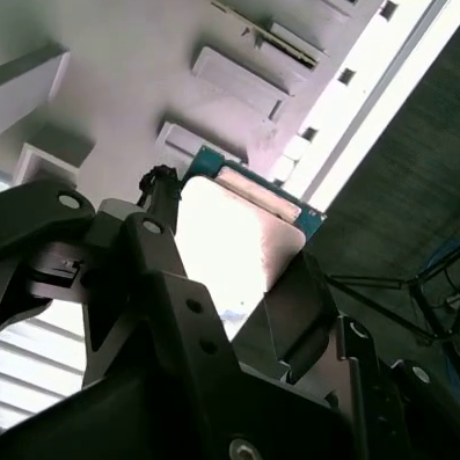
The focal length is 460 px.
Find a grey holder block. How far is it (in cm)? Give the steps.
Pixel: (254, 90)
Edges: (197, 58), (280, 107)
Size in pixels = sqrt((280 - 197)**2 + (107 - 58)**2) = 96 px
Actual size ~ 5.5 cm
Distance = focal length * actual size / size in pixels = 460 * 5.5 / 96 = 26.4 cm
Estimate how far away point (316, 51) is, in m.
0.239
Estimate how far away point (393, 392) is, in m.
0.097
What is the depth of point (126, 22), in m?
0.256
